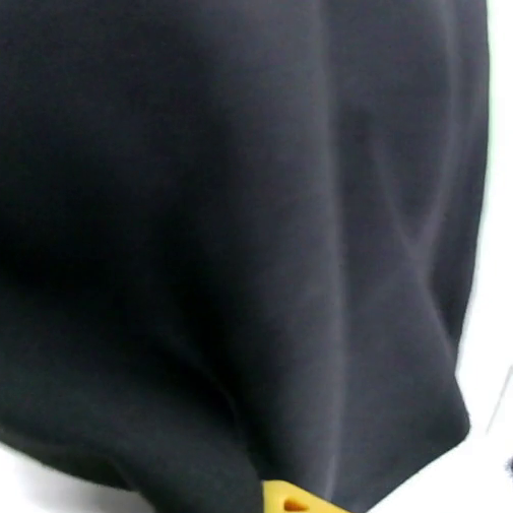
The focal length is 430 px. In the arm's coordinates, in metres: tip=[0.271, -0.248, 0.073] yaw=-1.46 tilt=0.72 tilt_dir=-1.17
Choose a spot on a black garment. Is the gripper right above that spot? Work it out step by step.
Black garment: pixel (44, 168)
Where the gripper would land: (128, 399)
Error right in the picture ≈ -0.023 m
Error up in the picture ≈ 0.075 m
Picture right, in the arm's axes = (cos(yaw), sin(yaw)) = (cos(-1.46), sin(-1.46)) = (0.111, -0.994)
Picture up, in the arm's axes = (-sin(yaw), cos(yaw)) = (0.994, 0.111)
Move = error right × picture right + error up × picture up = -0.023 × (0.111, -0.994) + 0.075 × (0.994, 0.111) = (0.072, 0.031) m
Goal = tip + move = (0.271, -0.248) + (0.072, 0.031) = (0.343, -0.217) m
Length of the move = √(0.072² + 0.031²) = 0.078 m
Lined up (within 0.02 m)? 0.078 ≥ 0.02, so no
